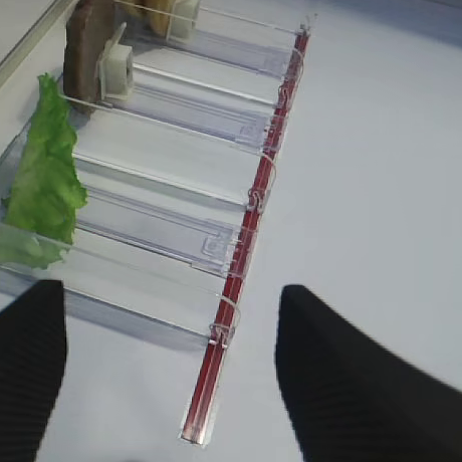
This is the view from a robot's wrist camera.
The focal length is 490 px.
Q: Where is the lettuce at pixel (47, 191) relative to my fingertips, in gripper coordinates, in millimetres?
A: 71 to the left, 24 down and 152 forward
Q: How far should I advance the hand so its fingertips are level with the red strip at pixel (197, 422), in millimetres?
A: 102
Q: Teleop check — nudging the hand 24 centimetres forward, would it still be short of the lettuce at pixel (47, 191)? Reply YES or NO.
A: NO
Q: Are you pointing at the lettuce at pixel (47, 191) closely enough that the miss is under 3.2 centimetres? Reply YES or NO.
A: NO
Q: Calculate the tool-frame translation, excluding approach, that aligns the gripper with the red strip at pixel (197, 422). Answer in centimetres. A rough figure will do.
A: 1 to the right and 14 down
